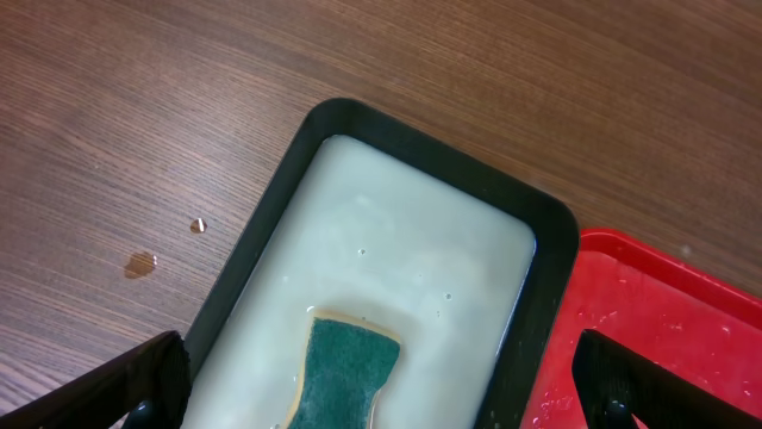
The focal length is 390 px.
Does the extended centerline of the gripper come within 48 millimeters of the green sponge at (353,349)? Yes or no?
No
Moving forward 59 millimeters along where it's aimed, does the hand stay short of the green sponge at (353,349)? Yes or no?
Yes
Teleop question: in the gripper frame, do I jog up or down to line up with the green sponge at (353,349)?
Down
